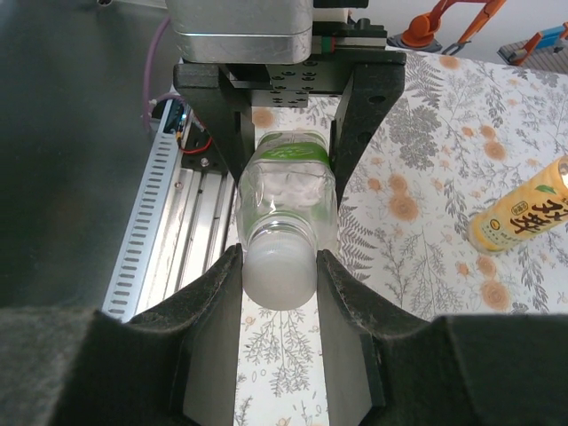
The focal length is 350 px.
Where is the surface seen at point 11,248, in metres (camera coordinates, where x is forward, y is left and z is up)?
(0.440, 0.350, -0.046)

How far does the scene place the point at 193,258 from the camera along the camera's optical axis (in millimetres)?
460

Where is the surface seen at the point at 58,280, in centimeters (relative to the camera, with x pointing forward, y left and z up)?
(42.9, 28.2, -8.5)

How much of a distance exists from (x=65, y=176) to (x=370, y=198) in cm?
44.5

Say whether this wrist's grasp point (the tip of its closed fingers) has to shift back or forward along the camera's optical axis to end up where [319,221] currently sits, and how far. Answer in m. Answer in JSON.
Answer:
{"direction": "forward", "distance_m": 0.029}

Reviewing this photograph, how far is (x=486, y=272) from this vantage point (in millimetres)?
497

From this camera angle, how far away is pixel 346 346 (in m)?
0.079

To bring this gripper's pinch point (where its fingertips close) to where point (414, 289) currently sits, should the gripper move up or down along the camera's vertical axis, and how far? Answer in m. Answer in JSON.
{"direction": "down", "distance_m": 0.087}

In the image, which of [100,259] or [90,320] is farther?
[100,259]

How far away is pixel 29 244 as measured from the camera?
44.4 centimetres

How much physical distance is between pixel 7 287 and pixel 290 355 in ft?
1.155

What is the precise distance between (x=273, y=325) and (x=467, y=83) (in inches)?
23.06

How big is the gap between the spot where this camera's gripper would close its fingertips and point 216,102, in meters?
0.077

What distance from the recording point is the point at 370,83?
148 mm

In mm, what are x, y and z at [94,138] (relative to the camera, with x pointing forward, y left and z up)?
(525, 290, 110)

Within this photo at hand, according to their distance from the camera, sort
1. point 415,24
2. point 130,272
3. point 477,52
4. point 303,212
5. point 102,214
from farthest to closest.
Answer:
1. point 477,52
2. point 415,24
3. point 102,214
4. point 130,272
5. point 303,212

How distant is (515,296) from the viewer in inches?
19.08

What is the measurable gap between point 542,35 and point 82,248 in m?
0.940

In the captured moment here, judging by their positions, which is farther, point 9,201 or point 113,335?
point 9,201

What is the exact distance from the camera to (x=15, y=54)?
22.85 inches

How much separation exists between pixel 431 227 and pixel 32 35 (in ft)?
2.440

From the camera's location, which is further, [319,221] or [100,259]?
[100,259]

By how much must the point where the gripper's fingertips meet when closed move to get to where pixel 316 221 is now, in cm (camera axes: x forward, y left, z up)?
(2.6, -1.7, 1.4)

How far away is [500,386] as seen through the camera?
0.100ft

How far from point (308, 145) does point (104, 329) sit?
186 millimetres

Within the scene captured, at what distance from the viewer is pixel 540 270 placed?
0.508 m

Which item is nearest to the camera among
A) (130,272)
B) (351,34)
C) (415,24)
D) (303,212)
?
(351,34)
